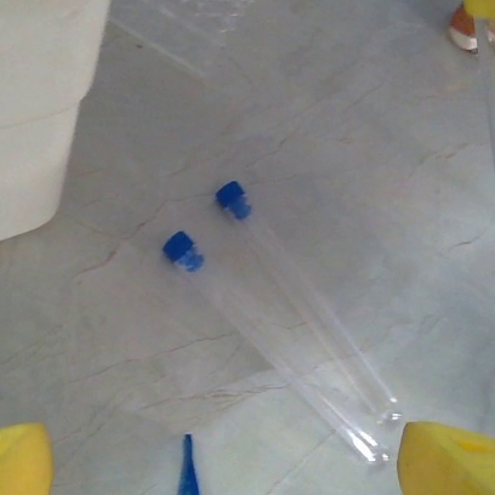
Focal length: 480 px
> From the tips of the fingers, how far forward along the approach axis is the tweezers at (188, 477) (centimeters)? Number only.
8.6
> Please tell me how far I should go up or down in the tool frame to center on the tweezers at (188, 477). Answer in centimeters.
down 11.0
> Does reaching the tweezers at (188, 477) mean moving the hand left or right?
left
